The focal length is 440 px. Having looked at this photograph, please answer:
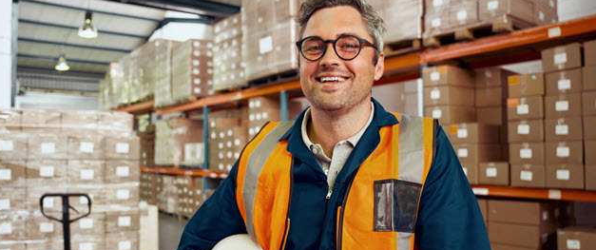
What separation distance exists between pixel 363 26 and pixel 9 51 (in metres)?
4.11

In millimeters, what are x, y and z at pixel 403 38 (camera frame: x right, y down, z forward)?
(1017, -836, 4249)

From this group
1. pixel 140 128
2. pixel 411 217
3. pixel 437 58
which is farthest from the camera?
pixel 140 128

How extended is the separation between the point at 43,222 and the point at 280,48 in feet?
10.6

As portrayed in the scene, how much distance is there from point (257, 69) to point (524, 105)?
3.45m

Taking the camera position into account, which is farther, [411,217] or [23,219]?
[23,219]

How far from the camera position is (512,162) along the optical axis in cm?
376

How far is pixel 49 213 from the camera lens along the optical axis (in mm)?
3723

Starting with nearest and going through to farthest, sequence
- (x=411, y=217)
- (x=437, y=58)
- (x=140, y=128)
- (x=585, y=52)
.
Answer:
1. (x=411, y=217)
2. (x=585, y=52)
3. (x=437, y=58)
4. (x=140, y=128)

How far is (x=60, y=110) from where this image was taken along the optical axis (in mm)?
4114

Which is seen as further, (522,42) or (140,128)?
(140,128)

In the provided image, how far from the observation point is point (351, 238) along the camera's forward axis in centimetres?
132

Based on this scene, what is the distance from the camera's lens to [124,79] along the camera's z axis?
11177mm

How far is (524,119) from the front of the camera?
3661 millimetres

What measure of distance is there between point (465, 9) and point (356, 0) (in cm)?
270

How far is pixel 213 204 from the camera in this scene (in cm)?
161

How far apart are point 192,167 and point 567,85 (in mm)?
6480

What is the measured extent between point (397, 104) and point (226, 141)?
9.18 ft

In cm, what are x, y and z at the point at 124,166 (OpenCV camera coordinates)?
(-169, 41, 416)

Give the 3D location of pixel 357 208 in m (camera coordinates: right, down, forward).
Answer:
(0.18, 0.25, 1.33)

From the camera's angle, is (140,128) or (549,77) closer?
(549,77)

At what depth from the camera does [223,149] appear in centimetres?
724

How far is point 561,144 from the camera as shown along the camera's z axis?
347 cm
